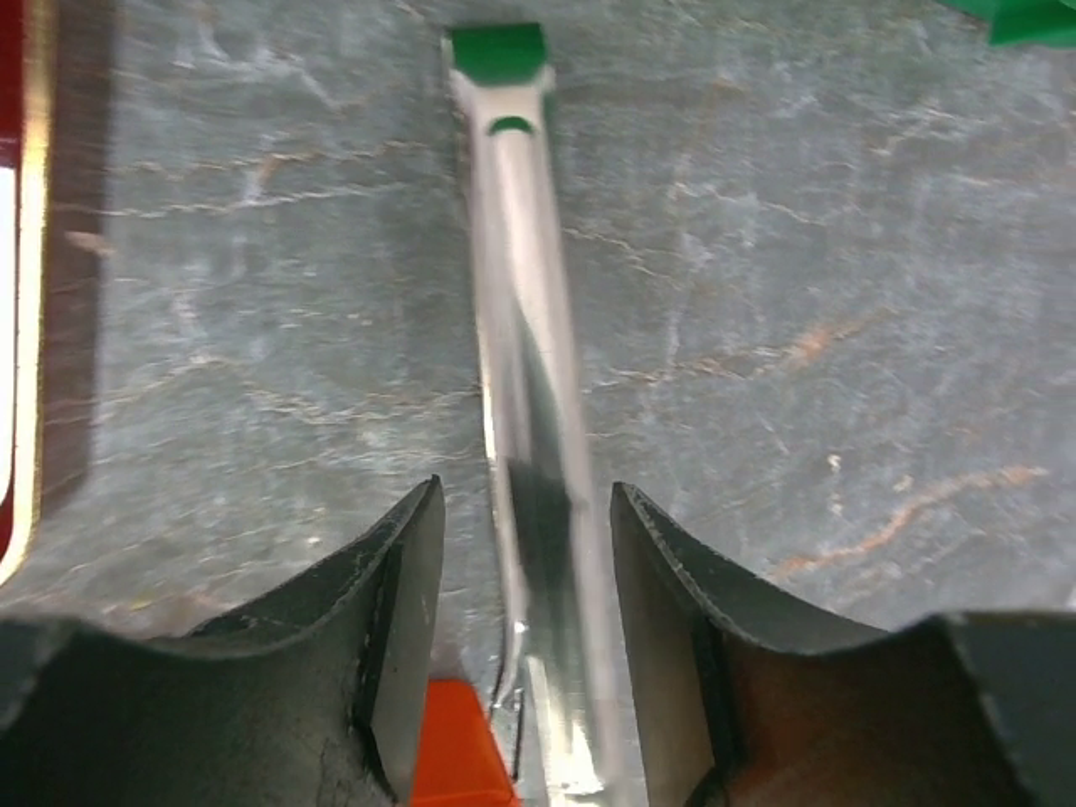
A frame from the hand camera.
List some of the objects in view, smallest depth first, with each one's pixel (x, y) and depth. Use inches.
- green object: [493, 54], 6.4 in
- orange plastic object: [459, 764], 7.9 in

